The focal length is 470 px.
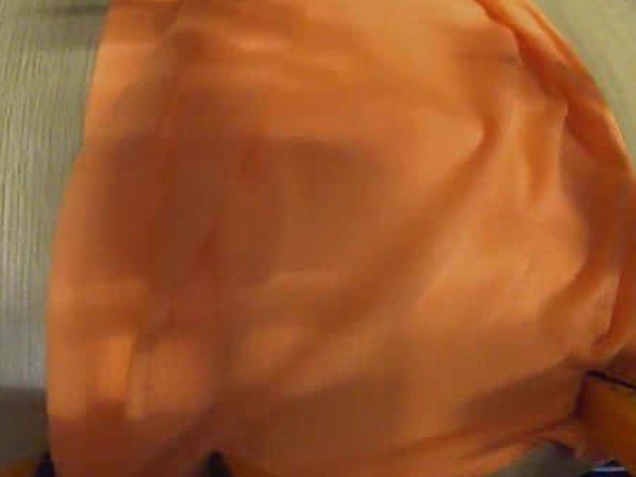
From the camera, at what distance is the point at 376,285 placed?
16.2 cm

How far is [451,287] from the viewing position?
17.8cm

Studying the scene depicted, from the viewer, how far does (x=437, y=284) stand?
6.88 inches

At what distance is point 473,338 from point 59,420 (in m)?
0.159

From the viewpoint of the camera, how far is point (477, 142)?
7.76 inches

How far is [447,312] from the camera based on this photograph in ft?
0.577

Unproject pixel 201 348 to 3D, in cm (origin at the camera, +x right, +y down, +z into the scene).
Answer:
(-3.5, 3.8, 13.3)

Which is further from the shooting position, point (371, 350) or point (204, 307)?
point (371, 350)

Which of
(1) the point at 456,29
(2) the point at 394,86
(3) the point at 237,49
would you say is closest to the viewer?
(3) the point at 237,49

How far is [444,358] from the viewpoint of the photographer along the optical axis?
173mm

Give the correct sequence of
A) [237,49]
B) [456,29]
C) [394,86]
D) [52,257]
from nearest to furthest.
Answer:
[52,257] → [237,49] → [394,86] → [456,29]

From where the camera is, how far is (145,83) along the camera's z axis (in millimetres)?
143

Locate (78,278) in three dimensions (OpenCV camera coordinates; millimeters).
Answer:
(-71, 13, 122)

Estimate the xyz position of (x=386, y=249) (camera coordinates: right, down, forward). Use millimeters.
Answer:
(25, 4, 167)

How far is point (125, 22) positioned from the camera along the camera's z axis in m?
0.147

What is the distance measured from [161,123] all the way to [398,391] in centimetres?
13.6

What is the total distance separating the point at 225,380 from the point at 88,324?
4.7cm

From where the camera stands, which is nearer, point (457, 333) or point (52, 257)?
point (52, 257)

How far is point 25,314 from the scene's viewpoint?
0.117m

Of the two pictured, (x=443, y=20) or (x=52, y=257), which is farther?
(x=443, y=20)

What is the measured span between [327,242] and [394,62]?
10.0 cm

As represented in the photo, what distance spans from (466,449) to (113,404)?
0.146 metres

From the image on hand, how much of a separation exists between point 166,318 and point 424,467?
0.124 m
